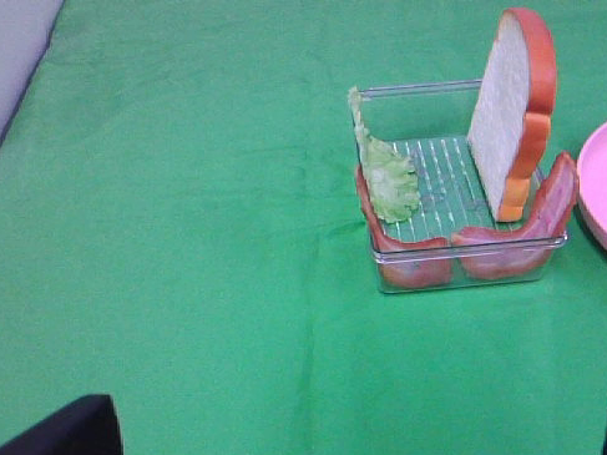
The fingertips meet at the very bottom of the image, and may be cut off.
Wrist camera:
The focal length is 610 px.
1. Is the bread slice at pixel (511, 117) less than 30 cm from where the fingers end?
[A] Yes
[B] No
[B] No
